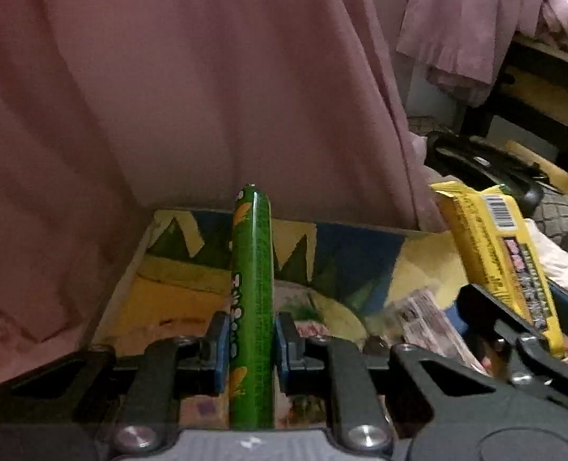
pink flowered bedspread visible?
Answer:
no
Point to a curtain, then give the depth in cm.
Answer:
91,45, 25.0 cm
